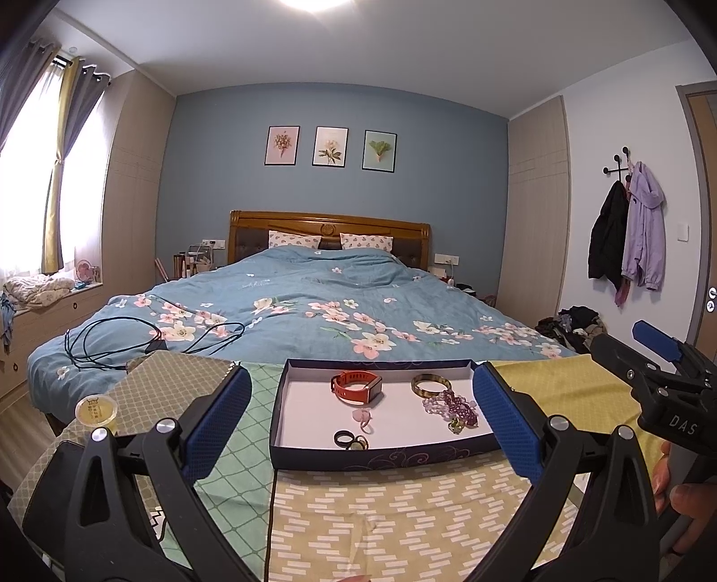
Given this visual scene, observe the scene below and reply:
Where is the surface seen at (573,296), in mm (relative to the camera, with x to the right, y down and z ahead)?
(1574, 57, 1605)

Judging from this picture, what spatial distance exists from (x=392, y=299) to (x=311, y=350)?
76.9 centimetres

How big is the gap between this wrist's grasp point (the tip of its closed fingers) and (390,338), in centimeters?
63.8

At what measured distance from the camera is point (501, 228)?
2.56m

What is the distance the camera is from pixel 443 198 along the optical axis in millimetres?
2457

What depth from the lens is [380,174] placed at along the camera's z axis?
2369 mm

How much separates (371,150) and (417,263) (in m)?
1.14

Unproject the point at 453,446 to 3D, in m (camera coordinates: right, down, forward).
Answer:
(0.091, 0.157, 0.231)

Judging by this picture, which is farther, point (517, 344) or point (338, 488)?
point (517, 344)

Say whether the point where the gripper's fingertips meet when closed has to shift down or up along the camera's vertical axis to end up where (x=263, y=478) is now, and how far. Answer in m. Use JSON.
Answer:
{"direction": "down", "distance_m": 0.137}

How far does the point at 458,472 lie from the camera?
0.22 m

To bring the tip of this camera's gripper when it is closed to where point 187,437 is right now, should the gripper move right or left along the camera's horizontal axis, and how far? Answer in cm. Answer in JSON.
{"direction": "left", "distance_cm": 4.9}

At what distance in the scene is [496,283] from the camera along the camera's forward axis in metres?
2.67

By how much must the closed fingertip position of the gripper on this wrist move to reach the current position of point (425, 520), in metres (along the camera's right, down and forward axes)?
(0.053, 0.158, 0.033)

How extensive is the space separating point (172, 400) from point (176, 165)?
2871mm

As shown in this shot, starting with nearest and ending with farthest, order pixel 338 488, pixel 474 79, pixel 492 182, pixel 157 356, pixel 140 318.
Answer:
pixel 338 488
pixel 157 356
pixel 140 318
pixel 474 79
pixel 492 182

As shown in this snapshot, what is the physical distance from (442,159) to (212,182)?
2.22 metres

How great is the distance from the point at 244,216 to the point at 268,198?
0.886ft

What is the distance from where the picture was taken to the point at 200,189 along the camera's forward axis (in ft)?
7.32

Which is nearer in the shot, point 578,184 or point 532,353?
point 532,353

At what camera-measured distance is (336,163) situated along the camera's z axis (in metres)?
2.31

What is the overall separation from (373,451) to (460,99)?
9.929ft

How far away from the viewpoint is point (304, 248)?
2.13m

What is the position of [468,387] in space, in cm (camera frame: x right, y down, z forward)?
(16.8, 15.7, 39.4)

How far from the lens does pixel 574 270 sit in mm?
1612

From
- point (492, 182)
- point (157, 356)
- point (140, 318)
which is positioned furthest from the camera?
point (492, 182)

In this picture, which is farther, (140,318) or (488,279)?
(488,279)
